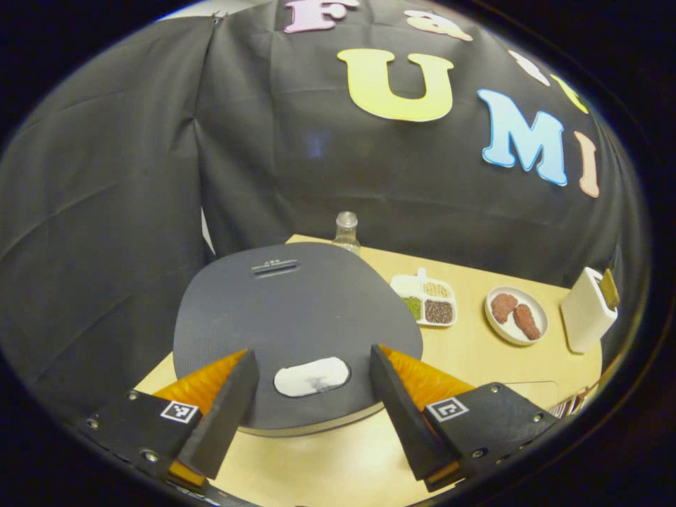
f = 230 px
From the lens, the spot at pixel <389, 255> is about 716 mm away.
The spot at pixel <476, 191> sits 575 mm from the camera.
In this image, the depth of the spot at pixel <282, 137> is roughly 619 mm.
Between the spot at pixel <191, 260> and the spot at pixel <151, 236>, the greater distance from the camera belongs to the spot at pixel <191, 260>.
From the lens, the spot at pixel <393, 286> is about 558 mm away.
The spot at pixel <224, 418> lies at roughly 68 mm from the camera.
